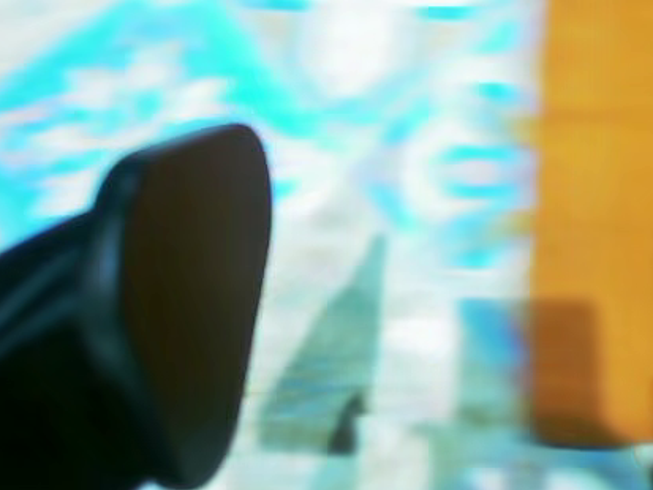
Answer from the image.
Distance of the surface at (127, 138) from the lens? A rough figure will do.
267 mm
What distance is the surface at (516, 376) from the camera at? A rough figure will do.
208 mm
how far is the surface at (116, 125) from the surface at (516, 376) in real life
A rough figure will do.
138 mm
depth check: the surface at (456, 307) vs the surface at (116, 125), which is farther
the surface at (116, 125)
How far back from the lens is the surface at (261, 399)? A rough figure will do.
231 mm
